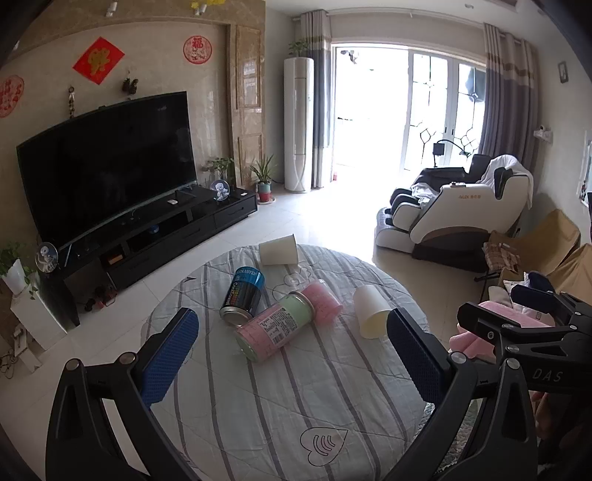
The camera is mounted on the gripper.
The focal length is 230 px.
The point at (288,74) is how far from the camera (centimetres)? Just the number.
211
What's the length of the vector from the point at (322,87) to the point at (318,78) (centimetres)? Just the number.
13
What is the direct line distance between the point at (392,239) and the point at (212,164) (centimetres)? Just the number.
183
Is it the point at (151,218) or the point at (322,87) that's farther from the camera?
point at (322,87)
Estimate depth: the point at (318,78). I need it in centimetres. Just the number.
224
